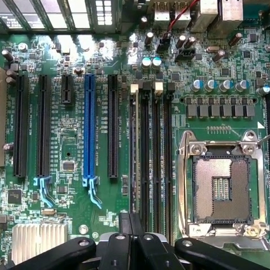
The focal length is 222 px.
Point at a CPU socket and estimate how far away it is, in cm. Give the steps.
Position in the image: (222, 188)
Edges: (222, 141), (223, 236)
Size in pixels = sqrt((223 - 222)^2 + (236 - 141)^2) = 95 px
Actual size ≈ 8.1 cm
Depth = focal length * actual size / size in pixels = 222 * 8.1 / 95 = 18.9 cm
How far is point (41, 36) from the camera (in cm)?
20.7
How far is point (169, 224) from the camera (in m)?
0.191
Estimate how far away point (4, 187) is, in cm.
19.6
